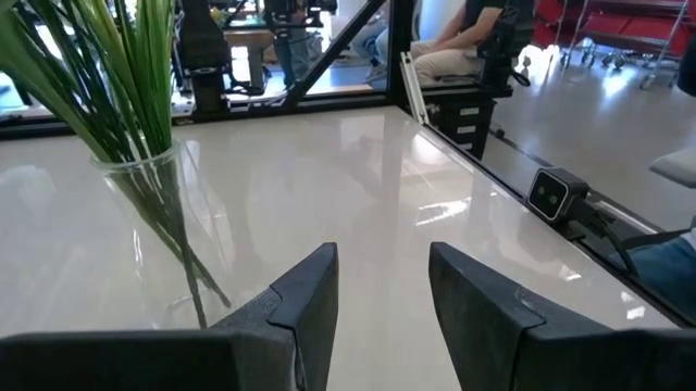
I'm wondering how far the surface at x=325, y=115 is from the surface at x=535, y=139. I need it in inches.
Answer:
90.0
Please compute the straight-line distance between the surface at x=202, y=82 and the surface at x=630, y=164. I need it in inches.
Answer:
99.8
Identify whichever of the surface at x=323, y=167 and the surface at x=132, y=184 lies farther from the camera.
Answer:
surface at x=323, y=167
